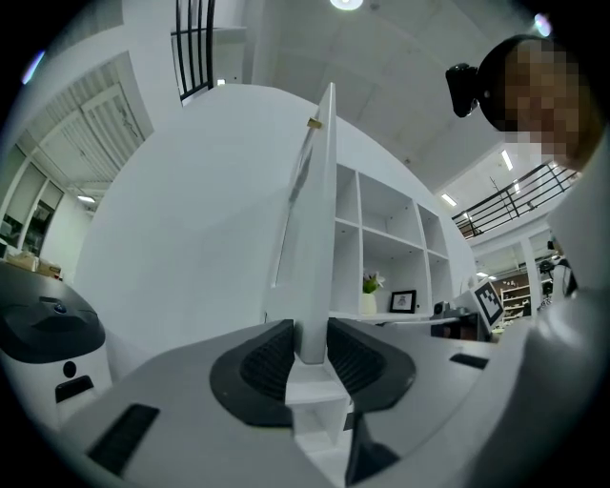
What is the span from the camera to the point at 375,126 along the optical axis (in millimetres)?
3275

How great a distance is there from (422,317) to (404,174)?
1473 millimetres

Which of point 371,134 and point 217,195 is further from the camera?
point 371,134

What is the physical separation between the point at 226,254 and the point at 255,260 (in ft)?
0.44

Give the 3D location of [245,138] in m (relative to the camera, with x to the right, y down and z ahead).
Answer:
(-0.437, -0.752, 0.827)

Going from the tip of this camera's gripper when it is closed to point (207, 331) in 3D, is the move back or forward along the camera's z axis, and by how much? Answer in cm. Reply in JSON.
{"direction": "forward", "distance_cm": 35.8}

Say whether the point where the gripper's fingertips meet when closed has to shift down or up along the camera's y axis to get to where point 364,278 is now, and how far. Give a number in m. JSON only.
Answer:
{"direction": "down", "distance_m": 0.086}

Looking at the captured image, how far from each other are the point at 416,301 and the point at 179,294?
1.08 metres

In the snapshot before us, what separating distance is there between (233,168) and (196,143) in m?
0.41

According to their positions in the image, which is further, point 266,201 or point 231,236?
point 266,201

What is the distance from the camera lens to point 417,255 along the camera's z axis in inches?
24.55

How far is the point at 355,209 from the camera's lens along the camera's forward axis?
22.14 inches

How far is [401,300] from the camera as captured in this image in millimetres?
638

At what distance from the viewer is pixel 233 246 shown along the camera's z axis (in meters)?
0.60

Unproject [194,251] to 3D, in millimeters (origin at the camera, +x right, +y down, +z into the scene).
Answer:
(-506, 25, 549)

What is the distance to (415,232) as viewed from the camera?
0.67 m

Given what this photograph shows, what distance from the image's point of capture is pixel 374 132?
11.271ft

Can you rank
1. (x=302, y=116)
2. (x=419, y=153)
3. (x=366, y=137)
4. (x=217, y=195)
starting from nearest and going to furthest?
1. (x=217, y=195)
2. (x=302, y=116)
3. (x=366, y=137)
4. (x=419, y=153)

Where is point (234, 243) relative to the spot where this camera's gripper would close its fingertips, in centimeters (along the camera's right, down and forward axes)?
(-33.8, -6.3, 50.1)

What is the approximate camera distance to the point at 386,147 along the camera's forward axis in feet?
11.99

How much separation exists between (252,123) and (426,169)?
17.654 feet

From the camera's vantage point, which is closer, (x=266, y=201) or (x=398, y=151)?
(x=266, y=201)

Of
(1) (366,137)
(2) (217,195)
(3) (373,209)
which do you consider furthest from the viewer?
(1) (366,137)

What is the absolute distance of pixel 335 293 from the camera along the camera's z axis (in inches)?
22.86

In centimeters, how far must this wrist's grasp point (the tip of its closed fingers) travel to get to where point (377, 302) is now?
73.6

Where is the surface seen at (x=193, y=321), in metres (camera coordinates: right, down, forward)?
(-0.475, 0.316, 0.461)

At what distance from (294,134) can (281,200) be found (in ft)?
2.23
